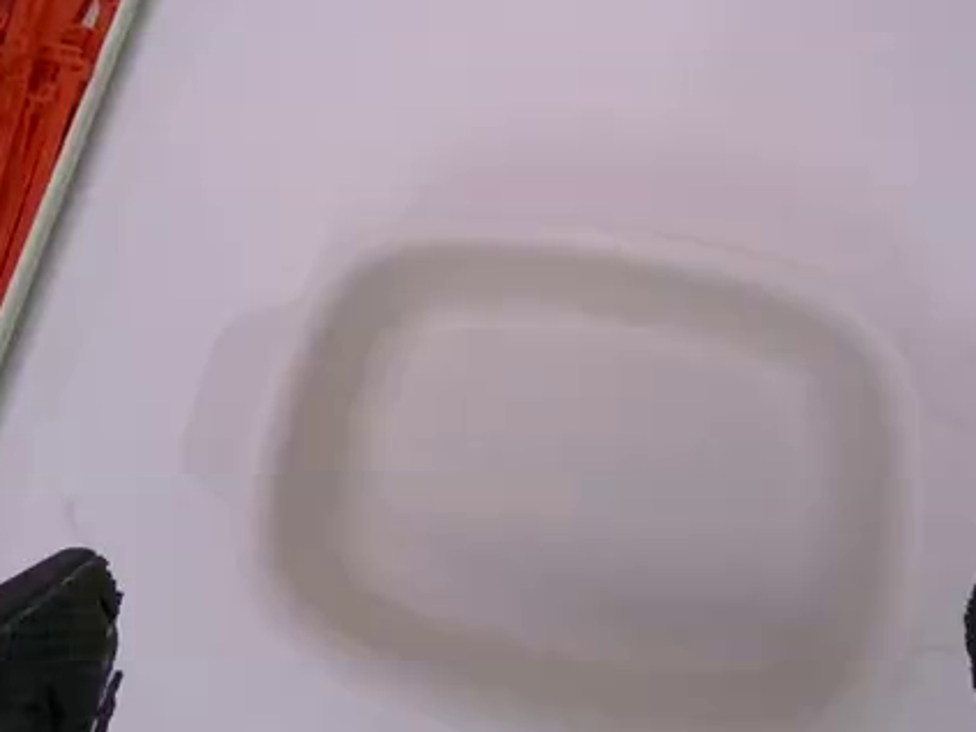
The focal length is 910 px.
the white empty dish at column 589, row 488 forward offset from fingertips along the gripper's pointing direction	0.16 m
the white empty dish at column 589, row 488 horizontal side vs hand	Right
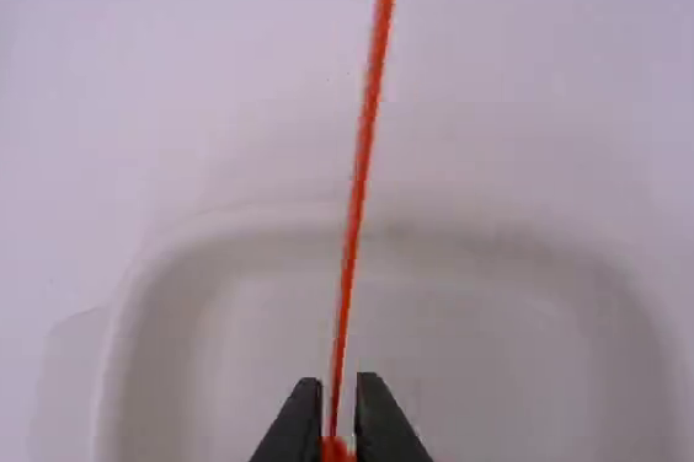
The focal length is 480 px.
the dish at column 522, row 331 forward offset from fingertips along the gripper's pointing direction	0.08 m
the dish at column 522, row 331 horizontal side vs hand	Right
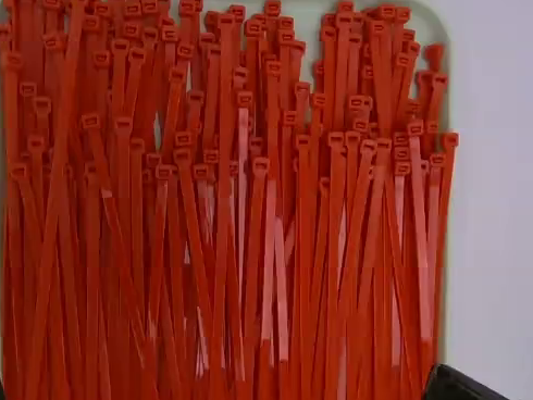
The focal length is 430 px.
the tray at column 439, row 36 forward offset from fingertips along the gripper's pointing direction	0.22 m
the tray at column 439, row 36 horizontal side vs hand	Right
